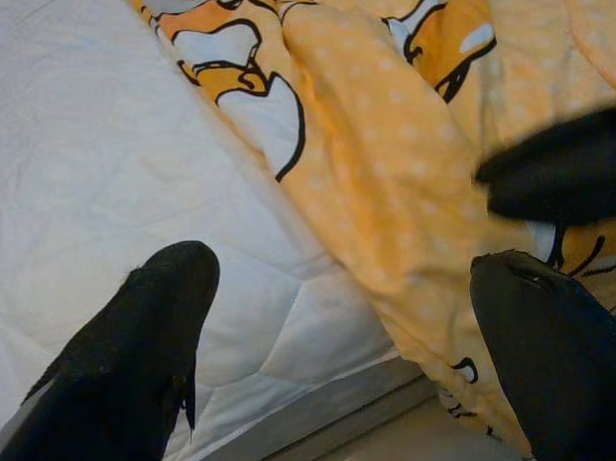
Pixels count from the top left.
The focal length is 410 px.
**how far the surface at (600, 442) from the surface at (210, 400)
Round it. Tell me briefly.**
Around 0.32 meters, point to point.

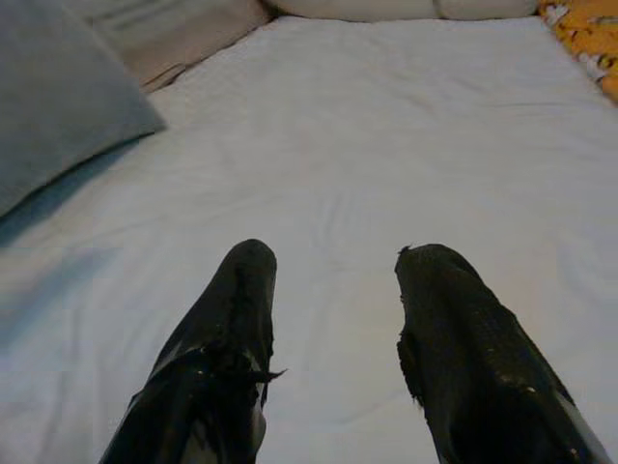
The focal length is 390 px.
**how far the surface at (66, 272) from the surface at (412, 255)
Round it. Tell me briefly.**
Around 0.37 meters, point to point.

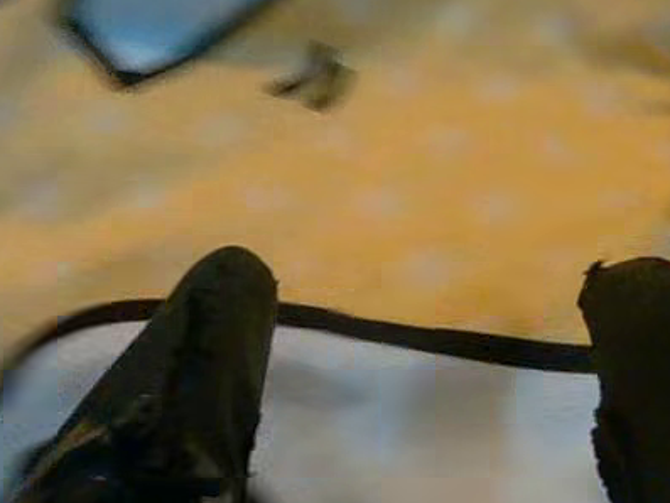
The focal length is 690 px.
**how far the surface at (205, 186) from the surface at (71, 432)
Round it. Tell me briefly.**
Around 0.14 meters, point to point.

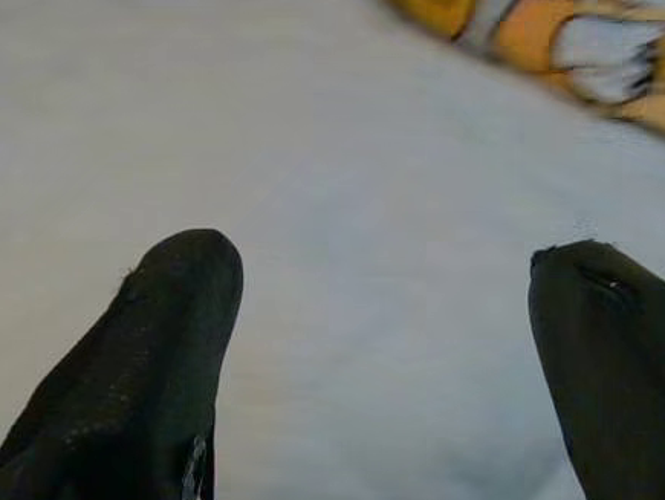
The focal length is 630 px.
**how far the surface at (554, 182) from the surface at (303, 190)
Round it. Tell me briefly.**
Around 0.19 meters, point to point.

